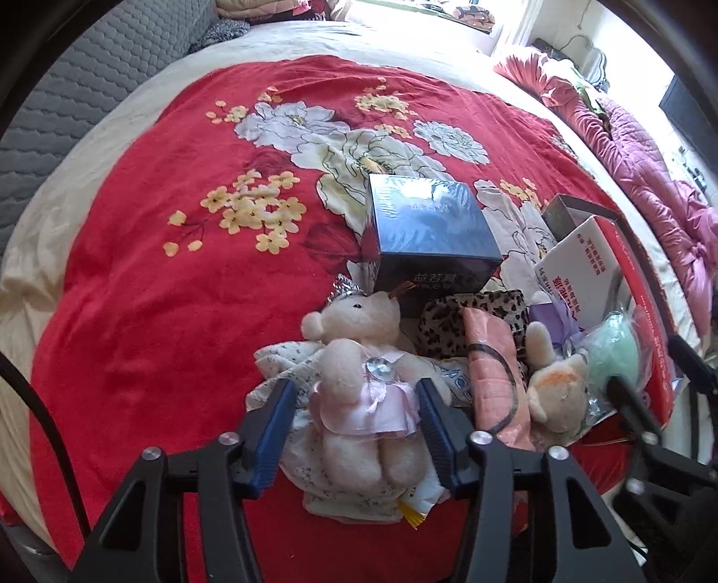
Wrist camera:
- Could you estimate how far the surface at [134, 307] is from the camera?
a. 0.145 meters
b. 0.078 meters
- a
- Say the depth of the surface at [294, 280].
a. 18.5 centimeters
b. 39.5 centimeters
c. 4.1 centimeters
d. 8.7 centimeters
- a
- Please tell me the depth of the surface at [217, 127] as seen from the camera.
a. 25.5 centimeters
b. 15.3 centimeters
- a
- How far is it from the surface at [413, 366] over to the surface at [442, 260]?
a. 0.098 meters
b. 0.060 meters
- b
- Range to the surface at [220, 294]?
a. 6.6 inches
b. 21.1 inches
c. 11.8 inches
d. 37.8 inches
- a
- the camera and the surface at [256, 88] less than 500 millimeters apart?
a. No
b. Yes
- b
